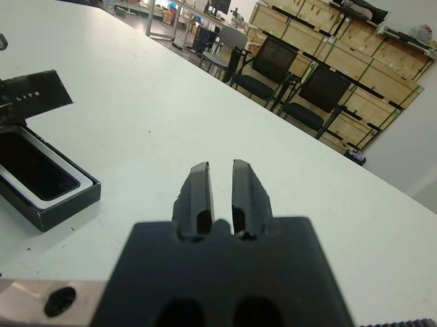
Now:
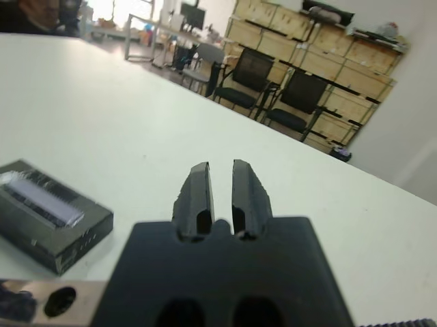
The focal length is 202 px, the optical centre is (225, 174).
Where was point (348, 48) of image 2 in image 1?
[377, 47]
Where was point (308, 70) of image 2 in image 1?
[333, 66]
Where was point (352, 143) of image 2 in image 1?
[368, 148]
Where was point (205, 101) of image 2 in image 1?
[221, 86]
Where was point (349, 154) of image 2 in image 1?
[364, 159]
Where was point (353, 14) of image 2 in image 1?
[386, 12]
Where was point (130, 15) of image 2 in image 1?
out of view
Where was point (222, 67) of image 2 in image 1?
[242, 54]
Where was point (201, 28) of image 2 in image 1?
[225, 12]
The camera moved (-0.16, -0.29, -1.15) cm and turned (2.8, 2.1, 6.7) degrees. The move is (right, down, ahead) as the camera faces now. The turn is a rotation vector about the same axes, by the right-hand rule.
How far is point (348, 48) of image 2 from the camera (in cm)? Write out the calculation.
In image 1: (377, 47)
Lens distortion: small
Without the rotation = (377, 47) rotated by (-2.8, -2.1, -6.7) degrees = (347, 48)
Parallax in x = 347 - 348 = -1 px, too small to triangulate
Depth ≈ 257.0 cm
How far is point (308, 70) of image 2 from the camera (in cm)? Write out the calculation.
In image 1: (333, 66)
Lens distortion: small
Without the rotation = (333, 66) rotated by (-2.8, -2.1, -6.7) degrees = (309, 69)
Parallax in x = 309 - 308 = 1 px, too small to triangulate
Depth ≈ 264.6 cm
